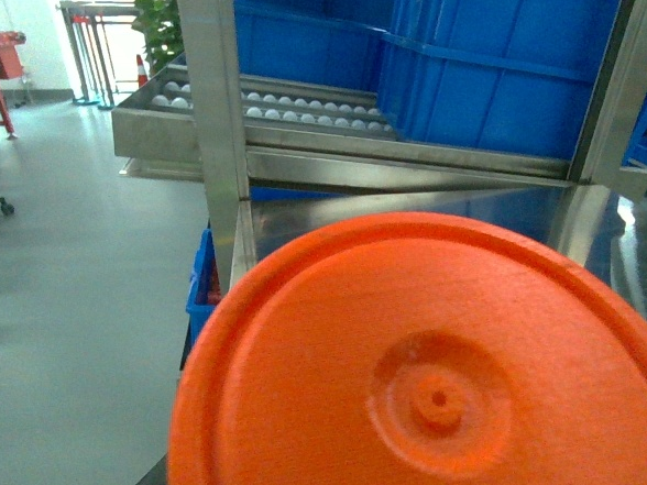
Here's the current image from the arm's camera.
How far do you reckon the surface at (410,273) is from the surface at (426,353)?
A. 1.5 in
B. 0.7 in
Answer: B
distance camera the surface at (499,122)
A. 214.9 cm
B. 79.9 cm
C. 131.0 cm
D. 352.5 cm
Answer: B
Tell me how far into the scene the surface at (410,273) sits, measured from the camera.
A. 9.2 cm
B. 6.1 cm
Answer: A
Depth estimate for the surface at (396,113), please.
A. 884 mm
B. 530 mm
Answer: A
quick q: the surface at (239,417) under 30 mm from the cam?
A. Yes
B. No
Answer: B
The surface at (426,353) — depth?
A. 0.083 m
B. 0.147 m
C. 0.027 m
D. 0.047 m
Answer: A
